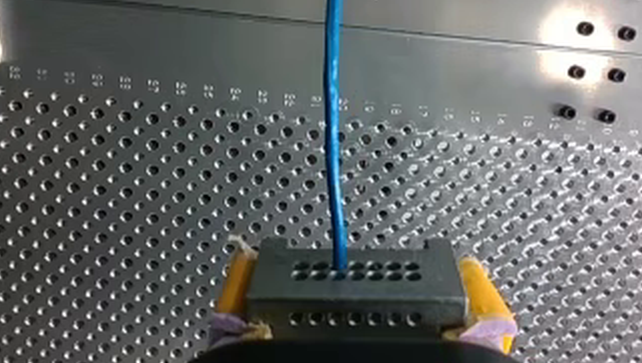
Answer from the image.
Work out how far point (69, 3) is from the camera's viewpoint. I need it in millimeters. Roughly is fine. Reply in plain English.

Roughly 435 mm from the viewpoint.

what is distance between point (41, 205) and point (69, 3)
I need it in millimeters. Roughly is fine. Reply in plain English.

They're about 157 mm apart.

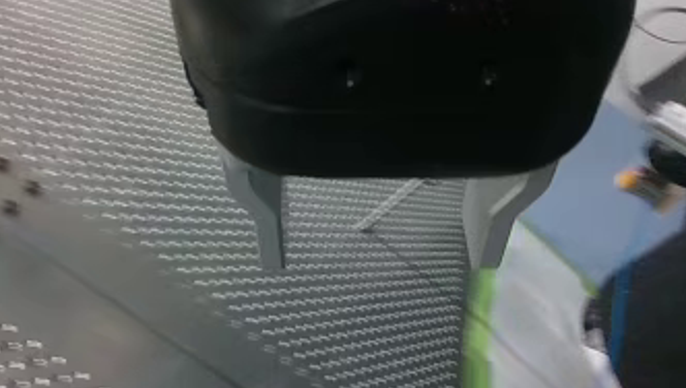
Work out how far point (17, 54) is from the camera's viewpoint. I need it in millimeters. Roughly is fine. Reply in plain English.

Roughly 581 mm from the viewpoint.

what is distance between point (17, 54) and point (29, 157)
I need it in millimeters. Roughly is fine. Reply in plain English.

They're about 122 mm apart.

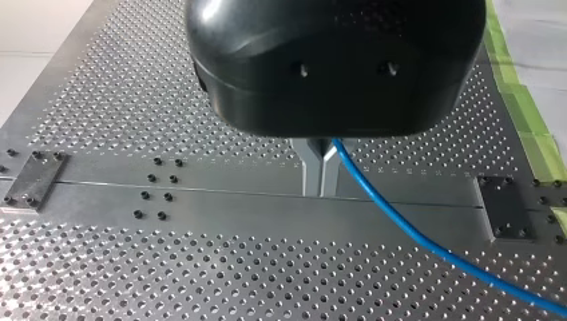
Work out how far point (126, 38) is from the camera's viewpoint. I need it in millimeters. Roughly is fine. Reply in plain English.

Roughly 775 mm from the viewpoint.

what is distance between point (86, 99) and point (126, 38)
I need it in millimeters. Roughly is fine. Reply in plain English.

They're about 179 mm apart.

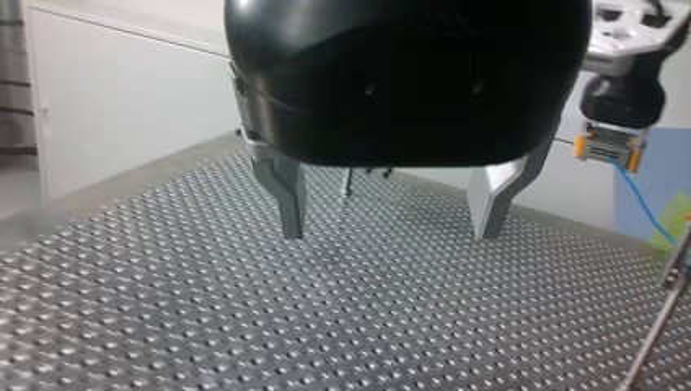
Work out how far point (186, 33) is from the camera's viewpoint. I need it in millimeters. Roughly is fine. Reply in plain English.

Roughly 1436 mm from the viewpoint.

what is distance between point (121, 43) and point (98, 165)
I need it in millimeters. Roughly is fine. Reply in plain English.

They're about 423 mm apart.

